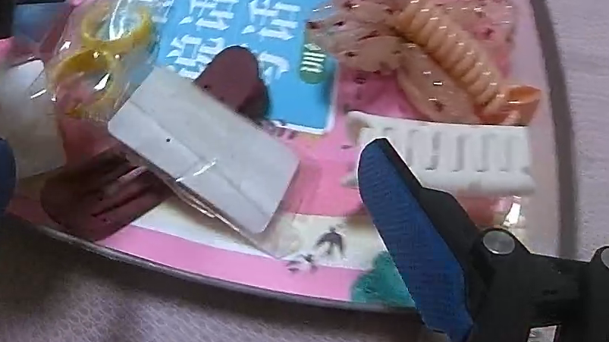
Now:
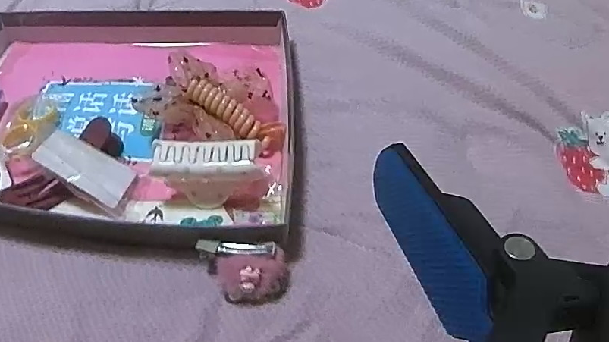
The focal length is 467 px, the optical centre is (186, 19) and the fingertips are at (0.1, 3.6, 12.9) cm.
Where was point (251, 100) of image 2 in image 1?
[489, 42]
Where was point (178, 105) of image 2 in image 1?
[379, 38]
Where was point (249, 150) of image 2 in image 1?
[521, 149]
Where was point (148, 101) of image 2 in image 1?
[327, 27]
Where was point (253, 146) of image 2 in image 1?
[525, 141]
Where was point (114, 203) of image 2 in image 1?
[261, 223]
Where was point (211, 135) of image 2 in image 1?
[443, 105]
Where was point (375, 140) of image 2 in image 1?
out of view
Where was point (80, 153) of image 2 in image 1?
[199, 117]
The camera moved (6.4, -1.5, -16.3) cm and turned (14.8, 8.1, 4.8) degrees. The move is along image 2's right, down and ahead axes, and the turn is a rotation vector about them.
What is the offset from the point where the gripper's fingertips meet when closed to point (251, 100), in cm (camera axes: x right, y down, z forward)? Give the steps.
Match in image 1: (489, 42)
Lens distortion: too large to triangulate
Depth by eye ≈ 35.1 cm
Right of the camera ≈ 5.0 cm
Down from the camera ≈ 6.2 cm
Offset = (right, down, depth) - fingertips = (5.0, 6.2, 35.1) - (0.1, 3.6, 12.9) = (4.9, 2.6, 22.2) cm
Between the fingers? no
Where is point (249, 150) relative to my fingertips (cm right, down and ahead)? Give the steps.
Match in image 1: (521, 149)
Lens distortion: too large to triangulate
Depth by eye ≈ 29.2 cm
Right of the camera ≈ 4.1 cm
Down from the camera ≈ 8.5 cm
Offset = (right, down, depth) - fingertips = (4.1, 8.5, 29.2) - (0.1, 3.6, 12.9) = (4.0, 4.9, 16.3) cm
Between the fingers? no
